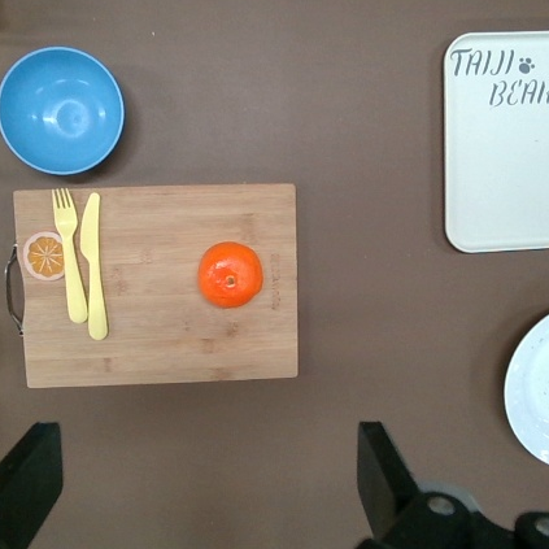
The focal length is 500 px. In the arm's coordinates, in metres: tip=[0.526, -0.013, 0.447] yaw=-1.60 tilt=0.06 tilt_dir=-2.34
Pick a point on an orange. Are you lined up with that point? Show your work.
Orange: pixel (231, 277)
Spot straight below the gripper: (218, 254)
Error right in the picture ≈ 0.014 m
Error up in the picture ≈ -0.024 m
Picture right, in the arm's axes = (cos(yaw), sin(yaw)) = (cos(-1.60), sin(-1.60)) = (-0.029, -1.000)
Picture up, in the arm's axes = (-sin(yaw), cos(yaw)) = (1.000, -0.029)
Move = error right × picture right + error up × picture up = 0.014 × (-0.029, -1.000) + (-0.024) × (1.000, -0.029) = (-0.024, -0.013) m
New position = tip + move = (0.526, -0.013) + (-0.024, -0.013) = (0.502, -0.026) m
Distance to move = √((-0.024)² + (-0.013)²) = 0.027 m
Lined up (within 0.02 m)? 0.027 ≥ 0.02, so no
